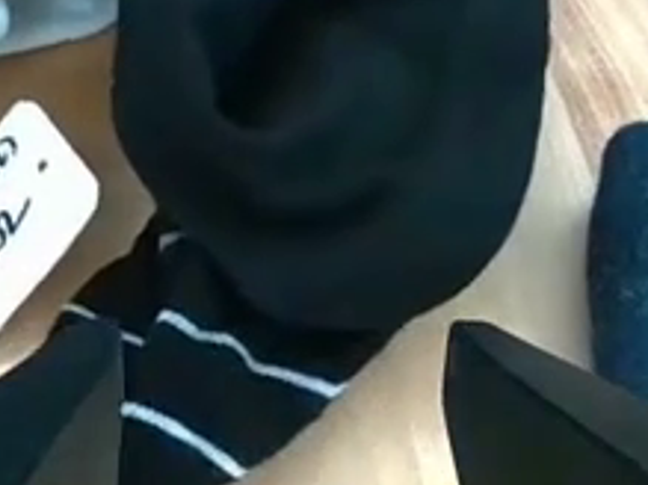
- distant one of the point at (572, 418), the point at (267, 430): the point at (267, 430)
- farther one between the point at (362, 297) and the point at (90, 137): the point at (90, 137)
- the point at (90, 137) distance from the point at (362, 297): 3 inches
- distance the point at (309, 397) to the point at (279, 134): 2 inches
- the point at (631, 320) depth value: 7 inches
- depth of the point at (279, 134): 6 inches
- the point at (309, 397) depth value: 7 inches
